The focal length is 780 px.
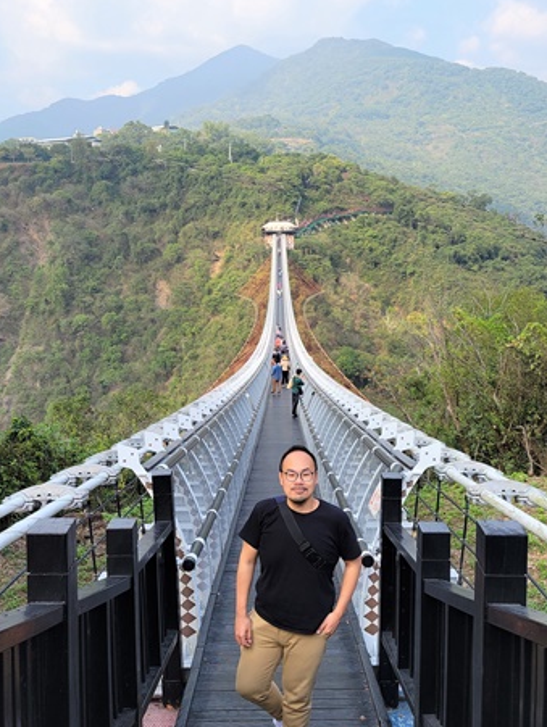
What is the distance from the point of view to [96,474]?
3.38 metres

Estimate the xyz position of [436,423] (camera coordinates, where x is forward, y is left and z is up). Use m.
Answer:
(15.66, -3.26, -1.18)

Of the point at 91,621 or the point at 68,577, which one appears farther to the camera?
the point at 91,621

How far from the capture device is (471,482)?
9.65 ft

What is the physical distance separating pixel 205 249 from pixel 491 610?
51.5 metres

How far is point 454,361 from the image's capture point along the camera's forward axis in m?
16.3

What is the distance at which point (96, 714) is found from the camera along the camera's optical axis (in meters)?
2.32

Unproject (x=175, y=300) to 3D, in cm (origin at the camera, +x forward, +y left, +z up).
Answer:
(4750, 596, 384)

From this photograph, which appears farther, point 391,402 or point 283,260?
point 283,260

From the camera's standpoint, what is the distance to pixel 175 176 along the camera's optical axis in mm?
61628

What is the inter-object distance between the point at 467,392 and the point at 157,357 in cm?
2638

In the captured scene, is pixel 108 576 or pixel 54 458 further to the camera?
pixel 54 458

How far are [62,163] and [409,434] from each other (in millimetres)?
62389

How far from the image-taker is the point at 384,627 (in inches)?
134

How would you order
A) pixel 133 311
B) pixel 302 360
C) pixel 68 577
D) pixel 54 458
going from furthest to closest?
pixel 133 311 > pixel 302 360 > pixel 54 458 > pixel 68 577

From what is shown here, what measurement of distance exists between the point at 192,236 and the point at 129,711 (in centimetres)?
5211

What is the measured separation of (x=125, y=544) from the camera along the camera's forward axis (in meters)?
2.60

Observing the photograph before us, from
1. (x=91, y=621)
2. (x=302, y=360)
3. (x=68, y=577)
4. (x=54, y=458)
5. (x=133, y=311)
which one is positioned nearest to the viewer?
(x=68, y=577)

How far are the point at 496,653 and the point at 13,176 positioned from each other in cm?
6221

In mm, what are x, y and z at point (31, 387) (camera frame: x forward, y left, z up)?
(40995, 12485, -1209)

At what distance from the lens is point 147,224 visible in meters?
56.2

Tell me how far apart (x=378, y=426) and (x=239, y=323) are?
3054 centimetres

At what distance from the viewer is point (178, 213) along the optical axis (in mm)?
56905
